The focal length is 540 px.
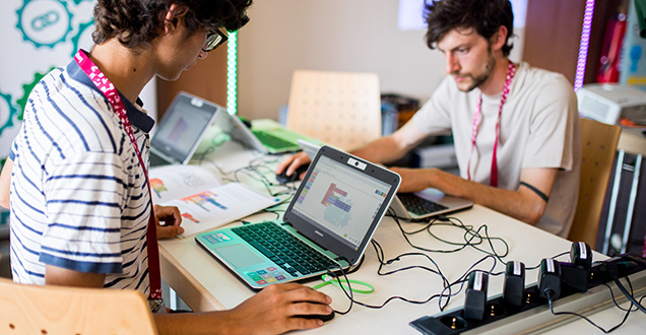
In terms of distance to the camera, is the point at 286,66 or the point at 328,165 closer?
the point at 328,165

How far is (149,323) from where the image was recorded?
2.33 feet

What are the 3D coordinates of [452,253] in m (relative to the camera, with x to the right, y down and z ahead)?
(0.30, 0.20, 1.25)

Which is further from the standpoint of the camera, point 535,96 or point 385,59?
point 385,59

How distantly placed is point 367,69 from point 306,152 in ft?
7.32

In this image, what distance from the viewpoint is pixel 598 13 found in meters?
3.53

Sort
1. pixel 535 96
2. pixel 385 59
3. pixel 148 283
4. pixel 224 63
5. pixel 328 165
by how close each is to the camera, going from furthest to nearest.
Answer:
pixel 385 59, pixel 224 63, pixel 535 96, pixel 328 165, pixel 148 283

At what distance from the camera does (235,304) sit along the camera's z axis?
997mm

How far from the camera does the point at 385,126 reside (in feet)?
11.6

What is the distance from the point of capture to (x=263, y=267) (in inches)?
43.4

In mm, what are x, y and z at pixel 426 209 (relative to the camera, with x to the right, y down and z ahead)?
(286, 117, 1491)

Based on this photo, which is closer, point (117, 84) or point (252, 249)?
point (117, 84)

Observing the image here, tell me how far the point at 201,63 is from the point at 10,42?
0.89 m

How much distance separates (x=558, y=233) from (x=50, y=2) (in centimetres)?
236

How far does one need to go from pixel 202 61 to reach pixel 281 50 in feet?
2.15

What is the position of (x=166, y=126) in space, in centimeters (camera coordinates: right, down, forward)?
(-62, -16, 212)

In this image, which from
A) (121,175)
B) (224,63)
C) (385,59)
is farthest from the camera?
(385,59)

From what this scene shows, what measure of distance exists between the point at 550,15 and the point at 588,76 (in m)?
0.51

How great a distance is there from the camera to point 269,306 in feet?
3.00

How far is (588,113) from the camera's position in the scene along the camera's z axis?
9.07 ft

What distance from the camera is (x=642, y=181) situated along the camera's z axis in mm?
2387

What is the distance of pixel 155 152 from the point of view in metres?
2.03

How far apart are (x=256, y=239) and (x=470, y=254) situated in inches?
19.6
